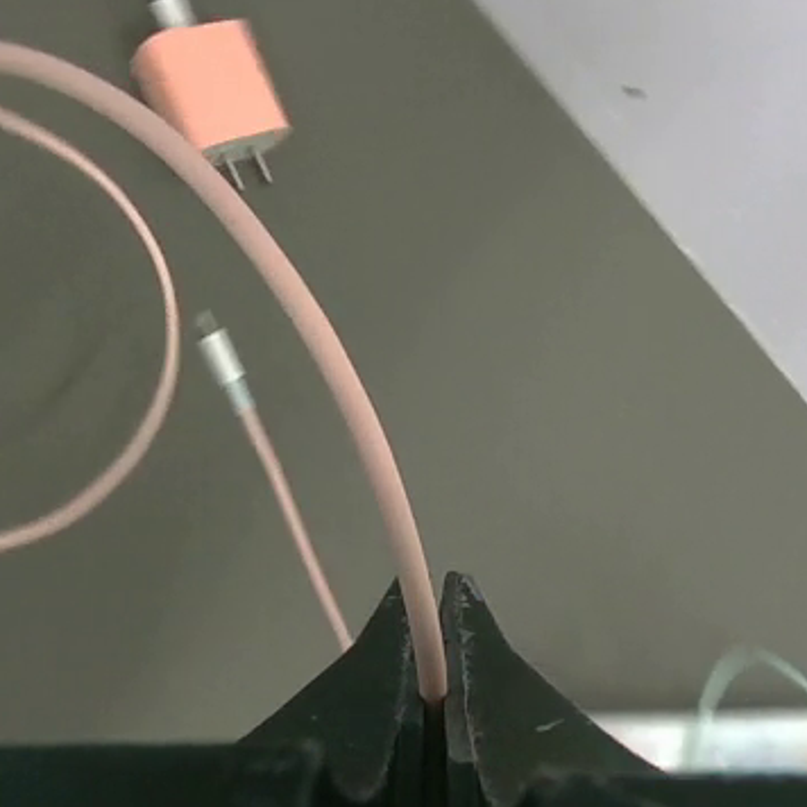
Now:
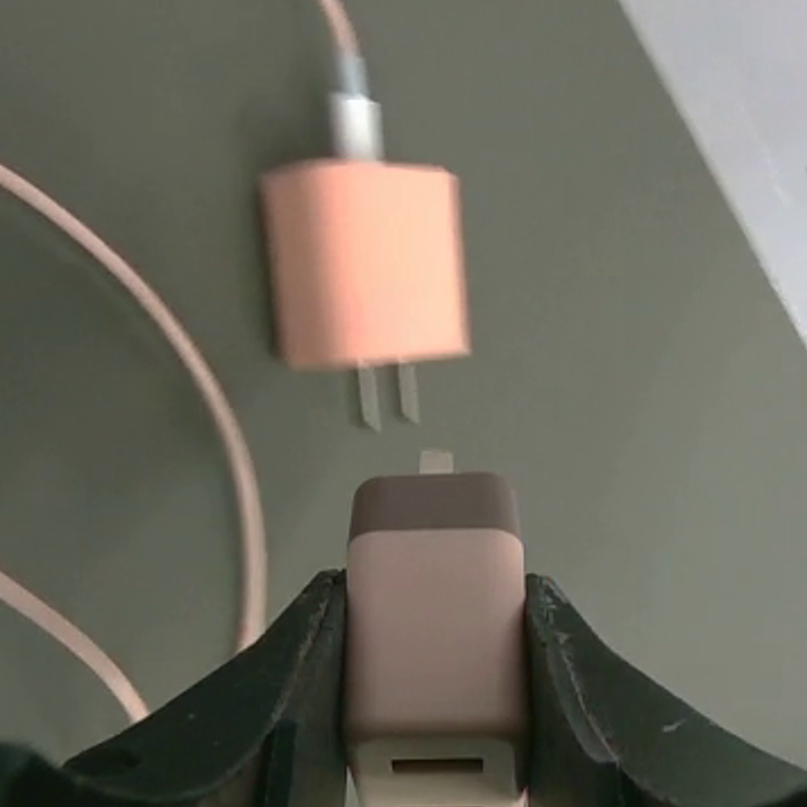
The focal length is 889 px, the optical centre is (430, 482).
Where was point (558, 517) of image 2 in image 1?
[397, 315]
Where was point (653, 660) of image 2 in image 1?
[508, 462]
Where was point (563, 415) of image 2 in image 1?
[402, 244]
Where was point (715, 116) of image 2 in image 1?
[549, 66]
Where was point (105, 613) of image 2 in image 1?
[20, 256]
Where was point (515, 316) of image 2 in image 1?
[355, 167]
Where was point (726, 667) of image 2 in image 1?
[603, 503]
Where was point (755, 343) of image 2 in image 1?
[622, 247]
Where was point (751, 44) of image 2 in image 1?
[547, 0]
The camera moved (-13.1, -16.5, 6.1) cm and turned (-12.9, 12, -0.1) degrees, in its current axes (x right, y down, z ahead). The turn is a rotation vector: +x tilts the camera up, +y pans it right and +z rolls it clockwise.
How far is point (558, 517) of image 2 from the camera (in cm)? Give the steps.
Same point in image 1: (397, 315)
Lens distortion: small
Corrected for the turn = (397, 315) rotated by (12.9, -12, 0.1) degrees = (196, 85)
Shift in y = 85 - 517 = -432 px
Pixels from centre = 85 - 482 = -397 px
Depth = (focal length × move down - pixels from centre × move ahead) / shift = (889 × (-16.5) - (-397) × 6.1) / (-432) = (-14668.5 - (-2421.7)) / (-432) = -12246.8 / (-432) = 28.3 cm
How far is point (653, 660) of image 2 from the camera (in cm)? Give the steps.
Same point in image 1: (508, 462)
Lens distortion: small
Corrected for the turn = (508, 462) rotated by (12.9, -12, 0.1) degrees = (320, 256)
Shift in y = 256 - 660 = -404 px
Pixels from centre = 256 - 482 = -226 px
Depth = (focal length × move down - pixels from centre × move ahead) / shift = (889 × (-16.5) - (-226) × 6.1) / (-404) = (-14668.5 - (-1378.6)) / (-404) = -13289.9 / (-404) = 32.9 cm
